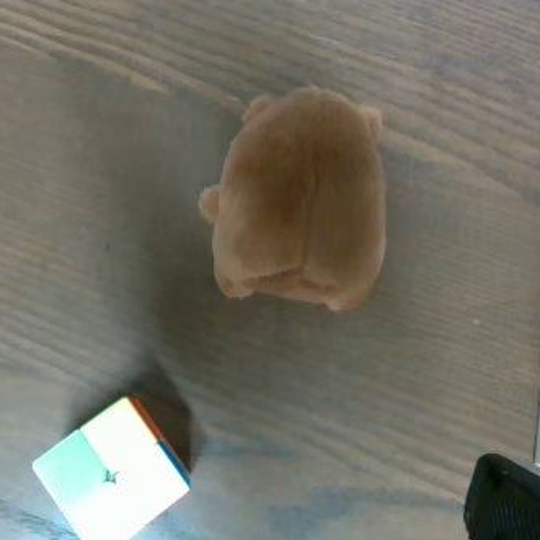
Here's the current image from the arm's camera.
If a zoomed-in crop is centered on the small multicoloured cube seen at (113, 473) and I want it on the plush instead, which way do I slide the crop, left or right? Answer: right
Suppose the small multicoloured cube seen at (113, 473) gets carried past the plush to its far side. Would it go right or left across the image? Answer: right
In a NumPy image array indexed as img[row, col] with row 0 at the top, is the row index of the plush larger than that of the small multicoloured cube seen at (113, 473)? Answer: no
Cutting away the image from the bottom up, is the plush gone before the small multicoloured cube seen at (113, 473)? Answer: no
